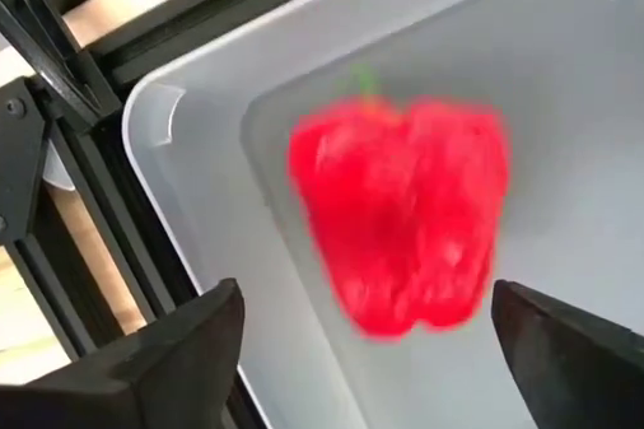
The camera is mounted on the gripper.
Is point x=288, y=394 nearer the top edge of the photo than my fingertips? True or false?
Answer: False.
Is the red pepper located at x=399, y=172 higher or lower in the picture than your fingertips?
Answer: Higher.
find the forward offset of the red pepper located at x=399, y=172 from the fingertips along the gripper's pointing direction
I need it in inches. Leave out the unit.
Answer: 0.6
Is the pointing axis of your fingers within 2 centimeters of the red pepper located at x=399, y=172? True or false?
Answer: False.
